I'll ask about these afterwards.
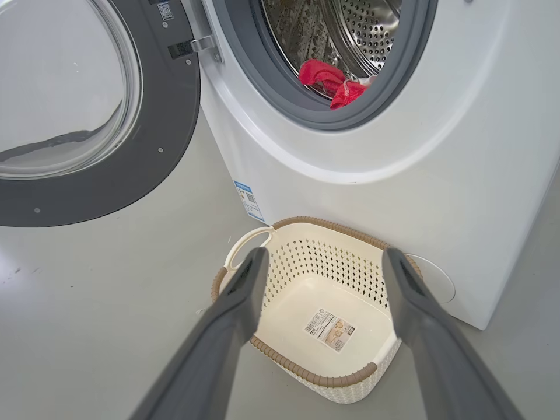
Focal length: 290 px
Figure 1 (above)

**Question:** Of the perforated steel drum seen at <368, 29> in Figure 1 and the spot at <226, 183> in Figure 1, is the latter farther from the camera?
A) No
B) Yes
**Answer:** B)

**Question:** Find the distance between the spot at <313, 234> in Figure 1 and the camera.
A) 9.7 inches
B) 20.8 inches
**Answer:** B)

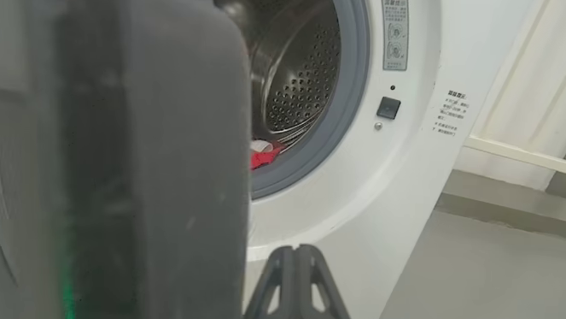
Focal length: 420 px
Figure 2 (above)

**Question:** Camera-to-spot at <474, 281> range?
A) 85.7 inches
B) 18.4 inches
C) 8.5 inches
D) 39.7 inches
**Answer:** D)

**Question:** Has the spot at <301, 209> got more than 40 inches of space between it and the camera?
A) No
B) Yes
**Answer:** A)

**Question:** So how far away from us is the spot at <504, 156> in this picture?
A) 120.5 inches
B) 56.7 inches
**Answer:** B)

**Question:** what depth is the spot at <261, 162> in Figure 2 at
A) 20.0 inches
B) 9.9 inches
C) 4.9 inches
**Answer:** A)

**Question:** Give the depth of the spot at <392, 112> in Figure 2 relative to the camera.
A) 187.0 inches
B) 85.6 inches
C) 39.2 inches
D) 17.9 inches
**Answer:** D)

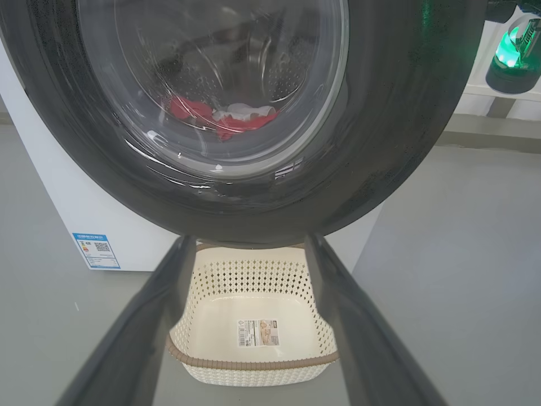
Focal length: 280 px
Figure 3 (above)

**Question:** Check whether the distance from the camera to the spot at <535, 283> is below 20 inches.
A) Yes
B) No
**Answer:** B)

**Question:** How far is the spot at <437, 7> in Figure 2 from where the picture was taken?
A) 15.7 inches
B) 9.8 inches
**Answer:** A)

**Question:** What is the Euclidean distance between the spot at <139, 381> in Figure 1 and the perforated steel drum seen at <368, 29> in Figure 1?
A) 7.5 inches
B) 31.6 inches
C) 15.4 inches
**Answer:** B)

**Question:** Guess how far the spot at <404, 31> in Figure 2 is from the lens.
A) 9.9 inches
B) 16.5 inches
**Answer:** B)

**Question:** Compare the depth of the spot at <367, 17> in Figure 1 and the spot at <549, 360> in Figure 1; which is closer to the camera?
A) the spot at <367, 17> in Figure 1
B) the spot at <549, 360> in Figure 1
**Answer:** B)

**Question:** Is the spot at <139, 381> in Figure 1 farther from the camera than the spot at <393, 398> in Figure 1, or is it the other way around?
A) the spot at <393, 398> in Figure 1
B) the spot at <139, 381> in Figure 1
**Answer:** B)

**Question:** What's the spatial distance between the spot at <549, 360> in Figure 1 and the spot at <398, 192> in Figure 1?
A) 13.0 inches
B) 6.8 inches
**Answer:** A)

